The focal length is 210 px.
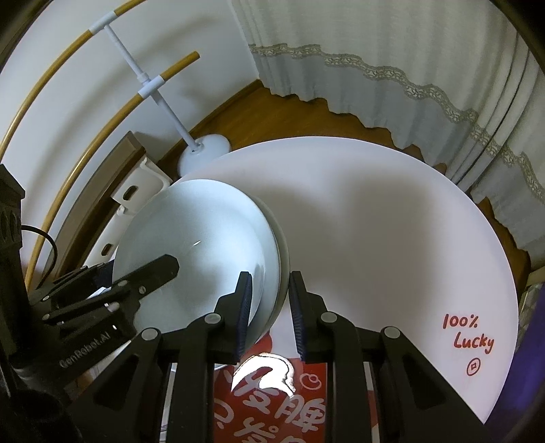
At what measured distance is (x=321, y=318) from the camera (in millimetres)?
75

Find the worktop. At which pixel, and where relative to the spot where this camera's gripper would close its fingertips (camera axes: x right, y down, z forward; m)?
(392, 222), offset (0.117, -0.038, 0.047)

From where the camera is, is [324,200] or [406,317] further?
[324,200]

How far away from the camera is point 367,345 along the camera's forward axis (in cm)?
6.1

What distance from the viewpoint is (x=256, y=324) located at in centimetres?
9.5

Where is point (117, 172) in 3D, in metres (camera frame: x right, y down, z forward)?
(-0.751, -0.253, 0.828)

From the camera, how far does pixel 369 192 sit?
193mm

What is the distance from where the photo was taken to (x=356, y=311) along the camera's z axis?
0.518 feet

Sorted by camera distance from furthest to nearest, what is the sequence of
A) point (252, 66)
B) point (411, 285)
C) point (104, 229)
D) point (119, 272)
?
point (252, 66)
point (104, 229)
point (411, 285)
point (119, 272)

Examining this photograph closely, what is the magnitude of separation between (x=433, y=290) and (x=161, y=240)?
0.238m

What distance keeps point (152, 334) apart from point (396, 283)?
18.4 centimetres

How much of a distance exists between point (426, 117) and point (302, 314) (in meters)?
1.034

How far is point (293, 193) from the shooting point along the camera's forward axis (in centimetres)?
21.6

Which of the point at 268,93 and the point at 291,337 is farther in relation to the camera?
the point at 268,93

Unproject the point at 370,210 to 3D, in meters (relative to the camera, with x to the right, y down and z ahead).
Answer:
(0.099, -0.012, 0.187)

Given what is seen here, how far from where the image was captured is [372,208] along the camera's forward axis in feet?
0.612

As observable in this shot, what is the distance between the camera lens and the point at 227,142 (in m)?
1.249

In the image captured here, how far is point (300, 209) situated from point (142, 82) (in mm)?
1028
